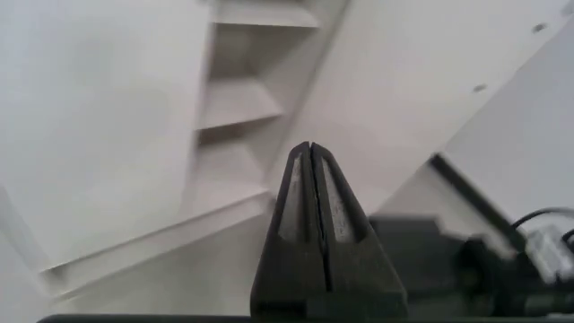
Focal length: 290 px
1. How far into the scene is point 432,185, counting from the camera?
1.120 meters.
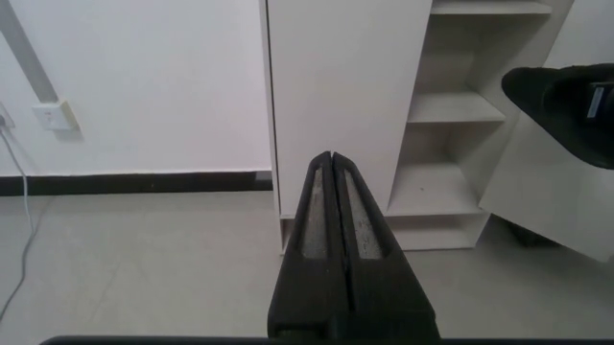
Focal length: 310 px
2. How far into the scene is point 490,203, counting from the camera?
0.662 meters.
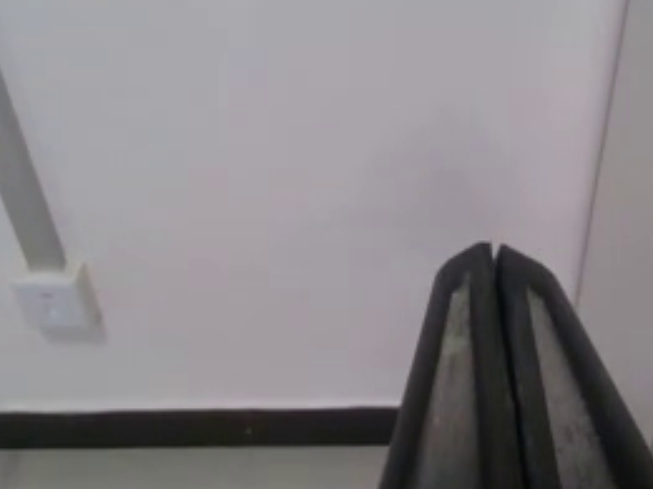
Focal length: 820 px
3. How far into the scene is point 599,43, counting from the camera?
0.700 meters.
